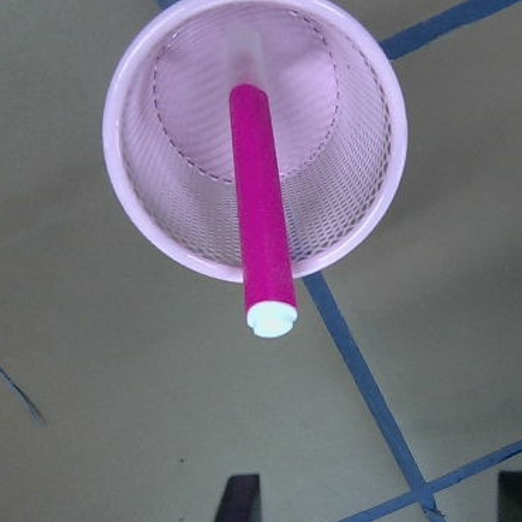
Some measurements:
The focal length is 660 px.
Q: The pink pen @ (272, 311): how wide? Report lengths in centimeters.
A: 1.4 centimeters.
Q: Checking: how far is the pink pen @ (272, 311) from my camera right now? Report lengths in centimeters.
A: 18.1 centimeters.
